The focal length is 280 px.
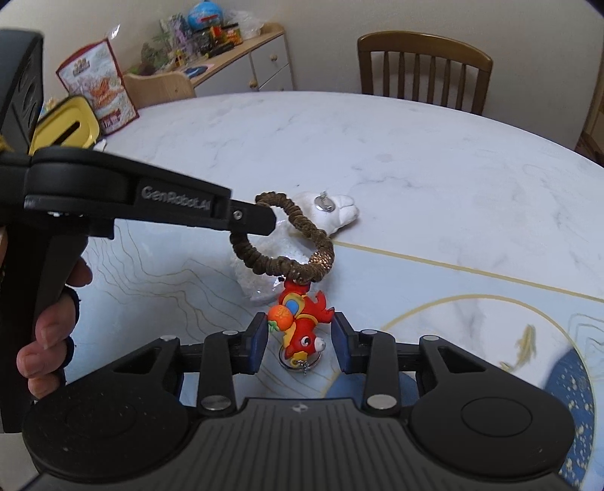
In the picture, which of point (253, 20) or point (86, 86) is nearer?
point (86, 86)

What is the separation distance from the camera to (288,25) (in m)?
0.82

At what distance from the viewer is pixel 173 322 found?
0.701 ft

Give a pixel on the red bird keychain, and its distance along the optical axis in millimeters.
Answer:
[302,329], 139 millimeters

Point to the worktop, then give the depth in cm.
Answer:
(434, 170), 27.8 cm

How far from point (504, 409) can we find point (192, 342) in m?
0.21

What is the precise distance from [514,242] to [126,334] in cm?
36.6

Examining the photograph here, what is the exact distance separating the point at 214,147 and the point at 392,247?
0.919ft

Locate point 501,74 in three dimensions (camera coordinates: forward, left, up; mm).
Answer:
(672, -734, 646)

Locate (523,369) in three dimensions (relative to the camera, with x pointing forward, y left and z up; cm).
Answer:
(14.6, -16.5, -8.7)

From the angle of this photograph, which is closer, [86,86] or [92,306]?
[92,306]

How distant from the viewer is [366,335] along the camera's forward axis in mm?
98

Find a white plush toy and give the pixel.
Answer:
(336, 208)

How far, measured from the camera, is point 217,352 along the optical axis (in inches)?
3.19

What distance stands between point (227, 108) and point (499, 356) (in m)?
0.52

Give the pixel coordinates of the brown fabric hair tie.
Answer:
[287,242]

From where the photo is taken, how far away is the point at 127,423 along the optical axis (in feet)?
0.14

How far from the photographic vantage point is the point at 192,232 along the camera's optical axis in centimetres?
27.3

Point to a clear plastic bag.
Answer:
(264, 279)

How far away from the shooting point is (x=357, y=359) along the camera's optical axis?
92mm

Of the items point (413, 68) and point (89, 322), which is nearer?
point (89, 322)

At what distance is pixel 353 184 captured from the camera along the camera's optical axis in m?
0.28
